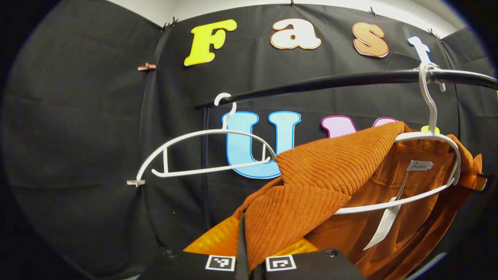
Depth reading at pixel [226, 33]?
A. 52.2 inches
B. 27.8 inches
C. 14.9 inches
B
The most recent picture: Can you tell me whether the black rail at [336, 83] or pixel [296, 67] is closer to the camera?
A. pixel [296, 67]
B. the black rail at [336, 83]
B
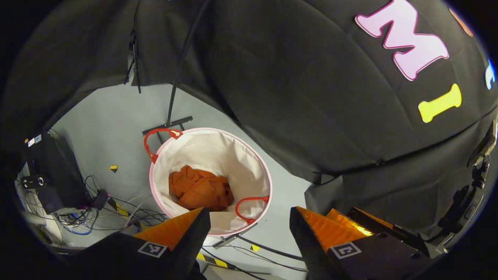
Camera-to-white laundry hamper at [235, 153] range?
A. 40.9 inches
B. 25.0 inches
B
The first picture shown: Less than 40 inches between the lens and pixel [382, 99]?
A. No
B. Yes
B
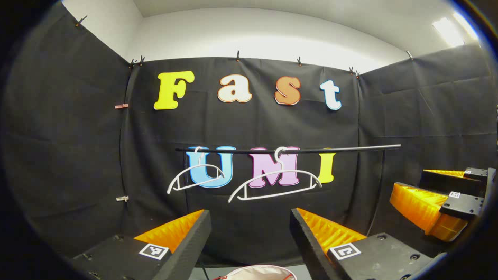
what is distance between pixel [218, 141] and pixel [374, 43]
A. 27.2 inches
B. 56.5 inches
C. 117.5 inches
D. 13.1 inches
C
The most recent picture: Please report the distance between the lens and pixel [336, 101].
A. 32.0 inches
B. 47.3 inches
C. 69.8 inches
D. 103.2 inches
B
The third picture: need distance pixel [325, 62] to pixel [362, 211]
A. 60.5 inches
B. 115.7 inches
A
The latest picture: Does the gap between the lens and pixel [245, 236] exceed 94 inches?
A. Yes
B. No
B
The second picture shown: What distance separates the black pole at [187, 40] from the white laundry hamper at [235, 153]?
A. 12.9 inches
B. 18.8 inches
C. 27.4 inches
B
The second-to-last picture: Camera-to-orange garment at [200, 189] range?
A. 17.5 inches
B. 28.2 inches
B
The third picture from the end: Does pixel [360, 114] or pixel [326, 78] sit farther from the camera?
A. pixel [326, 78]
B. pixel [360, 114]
B
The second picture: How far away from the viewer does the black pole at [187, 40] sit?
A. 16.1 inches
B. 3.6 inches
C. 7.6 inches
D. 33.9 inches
A
